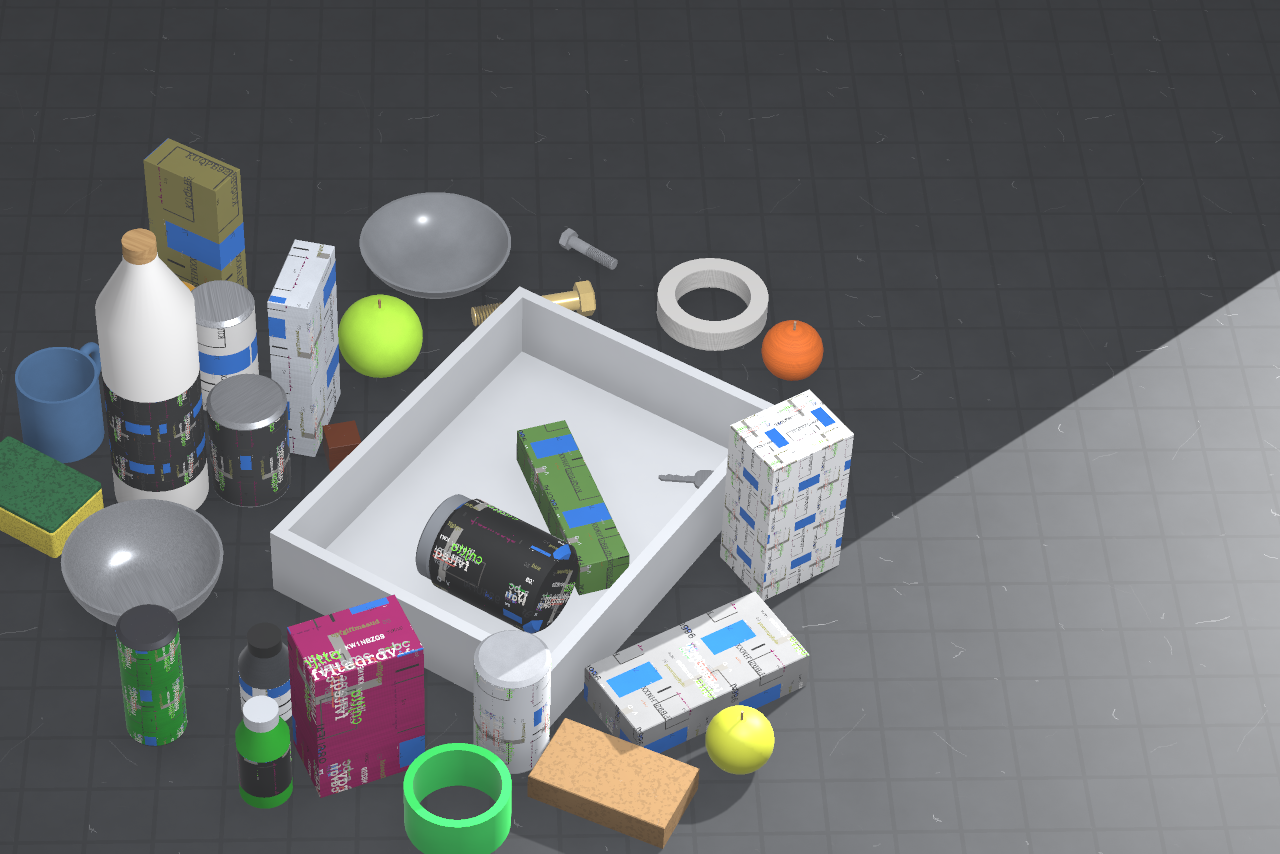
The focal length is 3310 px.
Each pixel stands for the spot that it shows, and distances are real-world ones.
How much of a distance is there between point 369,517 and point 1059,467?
2.172 feet

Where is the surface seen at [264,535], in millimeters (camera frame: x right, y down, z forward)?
(-349, 101, 3070)

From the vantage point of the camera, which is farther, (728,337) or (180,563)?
(728,337)

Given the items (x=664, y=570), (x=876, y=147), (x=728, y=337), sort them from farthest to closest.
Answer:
(x=876, y=147) → (x=728, y=337) → (x=664, y=570)

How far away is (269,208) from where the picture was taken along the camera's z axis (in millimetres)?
3397

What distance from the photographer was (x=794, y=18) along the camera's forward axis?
11.989 ft

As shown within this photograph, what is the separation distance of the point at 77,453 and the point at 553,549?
495 mm

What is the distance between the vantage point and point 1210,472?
3.174 metres

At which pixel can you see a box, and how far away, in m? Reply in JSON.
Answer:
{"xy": [696, 674], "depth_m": 2.911}

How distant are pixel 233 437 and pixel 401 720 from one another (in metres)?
0.355

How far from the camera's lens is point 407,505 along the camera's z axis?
122.04 inches

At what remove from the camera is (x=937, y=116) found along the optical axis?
3542 mm

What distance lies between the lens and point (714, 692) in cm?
289.7

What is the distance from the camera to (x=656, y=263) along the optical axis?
11.018ft

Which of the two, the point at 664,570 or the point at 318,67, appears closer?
the point at 664,570

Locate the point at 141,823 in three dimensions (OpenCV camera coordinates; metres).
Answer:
(-0.426, 0.339, 2.825)

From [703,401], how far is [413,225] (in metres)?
0.406

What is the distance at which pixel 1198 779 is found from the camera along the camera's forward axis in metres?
2.902
